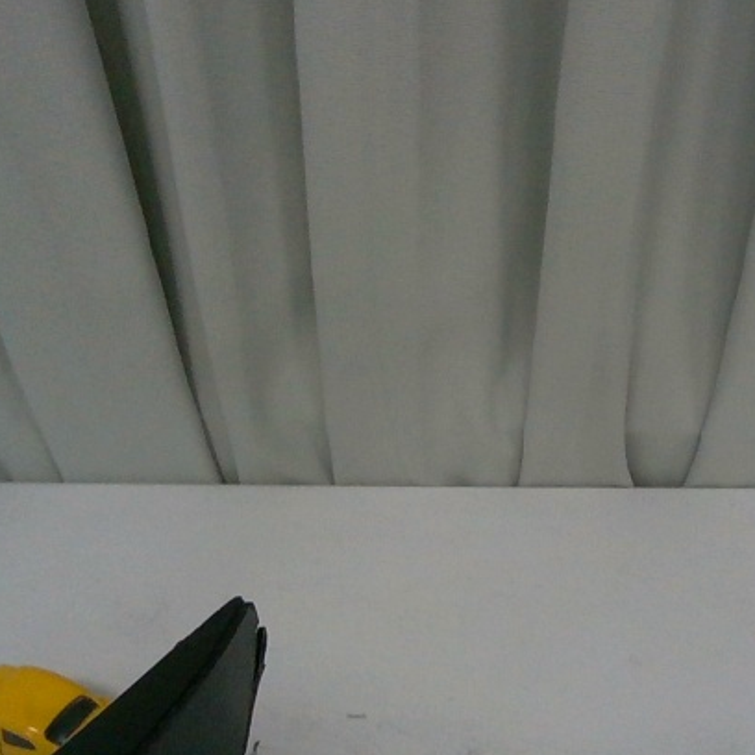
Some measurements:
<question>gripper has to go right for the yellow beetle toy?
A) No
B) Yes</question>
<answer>A</answer>
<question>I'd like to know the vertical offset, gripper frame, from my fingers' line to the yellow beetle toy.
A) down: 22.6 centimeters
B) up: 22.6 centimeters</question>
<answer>A</answer>
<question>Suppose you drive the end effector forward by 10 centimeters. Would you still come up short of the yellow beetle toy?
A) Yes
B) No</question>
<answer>A</answer>
